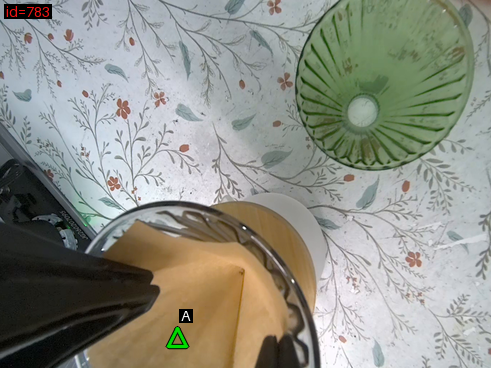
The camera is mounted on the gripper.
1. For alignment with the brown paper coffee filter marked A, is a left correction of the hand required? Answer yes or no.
yes
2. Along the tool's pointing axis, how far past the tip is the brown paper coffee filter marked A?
23 mm in the pointing direction.
